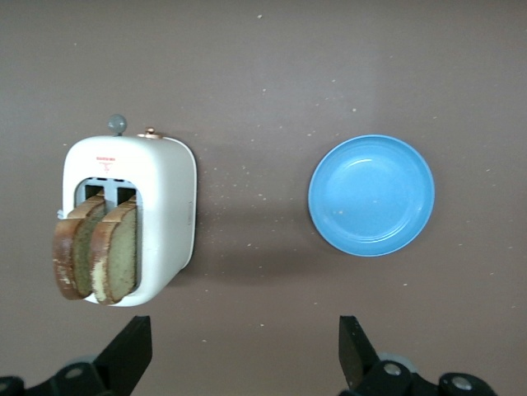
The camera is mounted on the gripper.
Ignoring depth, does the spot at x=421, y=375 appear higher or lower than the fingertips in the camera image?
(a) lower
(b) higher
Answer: a
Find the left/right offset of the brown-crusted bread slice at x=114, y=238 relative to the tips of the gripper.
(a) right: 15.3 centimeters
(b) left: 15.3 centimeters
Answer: b
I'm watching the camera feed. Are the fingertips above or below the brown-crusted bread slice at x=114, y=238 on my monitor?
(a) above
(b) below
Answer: b
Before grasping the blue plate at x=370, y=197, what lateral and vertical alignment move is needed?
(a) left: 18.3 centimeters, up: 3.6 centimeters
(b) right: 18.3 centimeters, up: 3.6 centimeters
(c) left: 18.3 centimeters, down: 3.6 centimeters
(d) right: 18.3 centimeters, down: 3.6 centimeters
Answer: b
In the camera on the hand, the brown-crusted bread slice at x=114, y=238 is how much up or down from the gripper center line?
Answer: up: 0.7 centimeters
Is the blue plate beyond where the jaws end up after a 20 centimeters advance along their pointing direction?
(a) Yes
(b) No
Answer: a
